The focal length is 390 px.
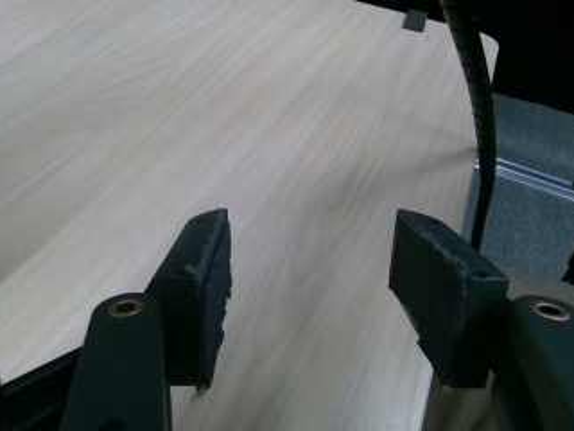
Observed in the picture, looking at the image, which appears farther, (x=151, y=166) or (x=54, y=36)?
(x=54, y=36)

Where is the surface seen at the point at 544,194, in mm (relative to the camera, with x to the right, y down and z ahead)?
(771, -62, 1177)

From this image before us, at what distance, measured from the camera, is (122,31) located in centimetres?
33.4

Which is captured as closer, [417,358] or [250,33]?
[417,358]

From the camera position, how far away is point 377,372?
0.523ft

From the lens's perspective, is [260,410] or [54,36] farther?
[54,36]

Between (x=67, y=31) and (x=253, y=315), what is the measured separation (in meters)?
0.308

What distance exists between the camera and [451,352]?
76 millimetres

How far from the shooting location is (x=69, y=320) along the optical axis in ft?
0.534

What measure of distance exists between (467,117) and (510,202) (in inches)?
39.40

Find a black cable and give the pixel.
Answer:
(476, 108)

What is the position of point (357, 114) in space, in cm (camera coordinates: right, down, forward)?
(5.1, -7.3, 28.1)

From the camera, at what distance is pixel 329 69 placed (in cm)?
32.0

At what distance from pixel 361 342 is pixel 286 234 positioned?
0.215 feet

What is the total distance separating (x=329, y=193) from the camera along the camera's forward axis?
22.6 cm

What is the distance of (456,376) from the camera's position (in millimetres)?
76

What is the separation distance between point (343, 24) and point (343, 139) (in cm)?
17.9

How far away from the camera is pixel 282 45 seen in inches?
13.35
